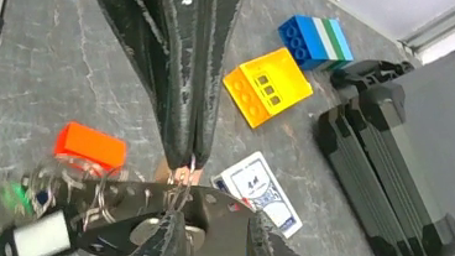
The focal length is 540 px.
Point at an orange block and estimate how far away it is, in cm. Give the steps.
Pixel: (84, 142)
Edges: (58, 137), (125, 155)
Size in pixels = √((125 − 58)² + (155 − 137)²) = 69 px
Actual size ≈ 5.5 cm
Depth = focal length × actual size ÷ size in pixels = 540 × 5.5 ÷ 69 = 43.0 cm
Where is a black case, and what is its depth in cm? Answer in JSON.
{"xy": [438, 149], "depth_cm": 62.9}
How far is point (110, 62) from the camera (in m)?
0.500
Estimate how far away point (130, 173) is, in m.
0.467
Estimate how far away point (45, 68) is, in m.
0.453
